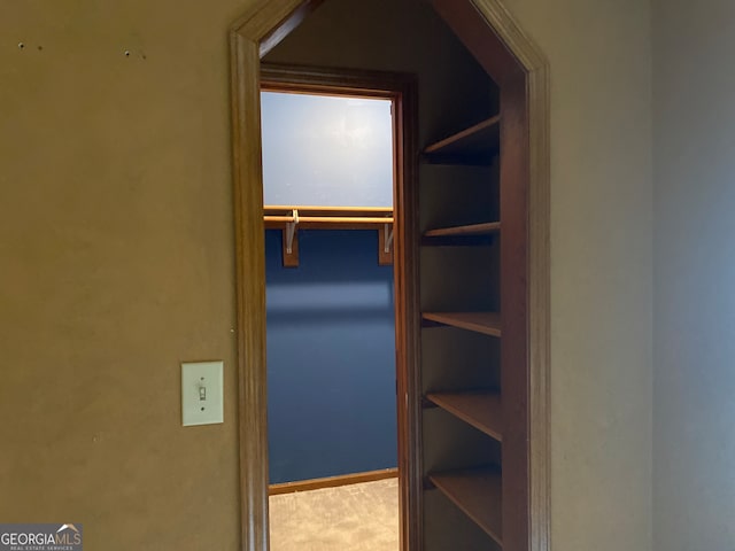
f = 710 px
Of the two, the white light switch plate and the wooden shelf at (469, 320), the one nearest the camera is the white light switch plate.
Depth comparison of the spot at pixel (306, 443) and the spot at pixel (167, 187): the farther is the spot at pixel (306, 443).
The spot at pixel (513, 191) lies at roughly 1.56 m from the camera.
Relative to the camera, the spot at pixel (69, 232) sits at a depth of 1.33 m.
